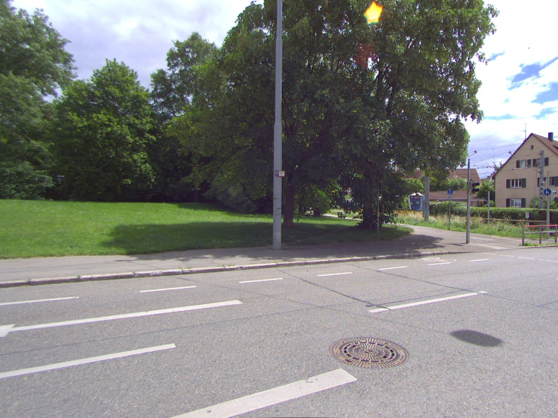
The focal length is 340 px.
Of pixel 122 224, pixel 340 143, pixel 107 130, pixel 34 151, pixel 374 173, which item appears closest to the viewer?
pixel 340 143

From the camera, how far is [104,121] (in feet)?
115

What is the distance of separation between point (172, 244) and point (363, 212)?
10851mm

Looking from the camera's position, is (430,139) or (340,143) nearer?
(340,143)

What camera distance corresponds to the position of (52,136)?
112ft

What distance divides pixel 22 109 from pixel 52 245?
109 ft

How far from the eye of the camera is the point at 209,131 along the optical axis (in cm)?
1472

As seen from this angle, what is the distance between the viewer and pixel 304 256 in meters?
10.4

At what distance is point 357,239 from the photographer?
15.1 meters

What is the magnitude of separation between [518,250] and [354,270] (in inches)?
337

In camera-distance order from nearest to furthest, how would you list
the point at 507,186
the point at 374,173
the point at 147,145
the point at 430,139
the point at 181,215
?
the point at 430,139 < the point at 374,173 < the point at 181,215 < the point at 147,145 < the point at 507,186

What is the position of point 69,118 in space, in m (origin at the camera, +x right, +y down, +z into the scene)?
(-19.74, -8.18, 33.92)

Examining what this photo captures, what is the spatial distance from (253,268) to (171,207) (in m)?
24.0

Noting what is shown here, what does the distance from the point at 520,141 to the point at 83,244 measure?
191ft

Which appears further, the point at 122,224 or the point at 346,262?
the point at 122,224

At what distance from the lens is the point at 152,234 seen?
14.2 meters

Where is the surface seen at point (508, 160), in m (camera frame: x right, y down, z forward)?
(35.53, -7.18, 50.94)

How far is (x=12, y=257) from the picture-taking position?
30.6 feet

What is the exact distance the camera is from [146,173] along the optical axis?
36.5 metres

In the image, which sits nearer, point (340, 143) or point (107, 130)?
point (340, 143)

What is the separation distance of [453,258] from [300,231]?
296 inches

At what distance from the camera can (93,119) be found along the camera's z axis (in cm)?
3366

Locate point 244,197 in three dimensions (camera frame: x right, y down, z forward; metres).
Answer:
(-3.40, -1.12, 34.36)
